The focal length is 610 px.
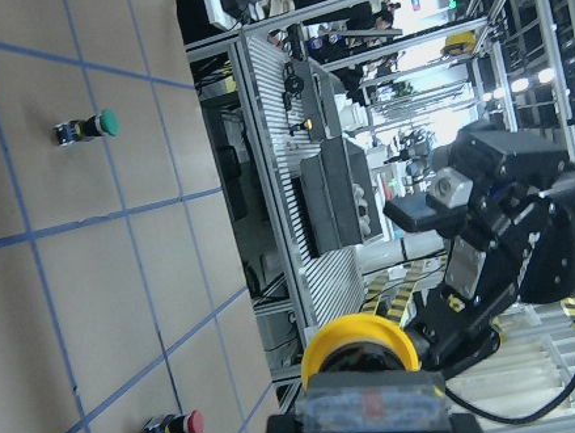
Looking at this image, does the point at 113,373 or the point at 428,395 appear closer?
the point at 428,395

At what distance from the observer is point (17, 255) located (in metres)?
0.731

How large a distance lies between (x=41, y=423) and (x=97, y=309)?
0.627 feet

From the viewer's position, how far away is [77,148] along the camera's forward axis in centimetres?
90.9

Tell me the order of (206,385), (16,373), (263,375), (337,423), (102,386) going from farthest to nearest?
1. (263,375)
2. (206,385)
3. (102,386)
4. (16,373)
5. (337,423)

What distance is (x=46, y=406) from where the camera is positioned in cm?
71.3

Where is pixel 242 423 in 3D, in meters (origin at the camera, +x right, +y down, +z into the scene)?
(-0.091, 0.424, 1.247)

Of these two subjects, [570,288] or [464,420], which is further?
[570,288]

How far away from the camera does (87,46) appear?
1008mm

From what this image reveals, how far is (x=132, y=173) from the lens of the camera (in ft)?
3.468

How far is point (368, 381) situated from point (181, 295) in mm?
1000

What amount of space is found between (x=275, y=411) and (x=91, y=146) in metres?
0.816

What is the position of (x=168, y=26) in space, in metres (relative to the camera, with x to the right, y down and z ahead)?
(-0.264, -0.421, 1.379)

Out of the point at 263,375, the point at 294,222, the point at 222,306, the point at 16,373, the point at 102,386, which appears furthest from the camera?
the point at 294,222

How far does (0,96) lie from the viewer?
0.774 metres

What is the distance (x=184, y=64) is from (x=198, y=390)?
2.411ft

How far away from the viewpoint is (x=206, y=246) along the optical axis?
1.288 meters

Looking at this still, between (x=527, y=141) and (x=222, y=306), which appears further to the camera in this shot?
(x=222, y=306)

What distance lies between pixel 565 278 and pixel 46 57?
0.793 metres

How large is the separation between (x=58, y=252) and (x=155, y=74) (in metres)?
0.553

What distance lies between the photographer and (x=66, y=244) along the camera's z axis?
0.825 metres

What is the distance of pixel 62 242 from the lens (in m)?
0.820

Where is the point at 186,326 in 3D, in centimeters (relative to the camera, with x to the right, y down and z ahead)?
(-18.2, 19.9, 111.1)
